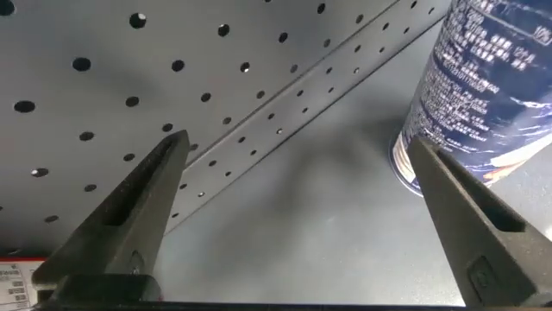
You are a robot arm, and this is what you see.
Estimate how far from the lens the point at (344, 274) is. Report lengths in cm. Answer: Approximately 17 cm
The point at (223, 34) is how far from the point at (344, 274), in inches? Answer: Approximately 6 in
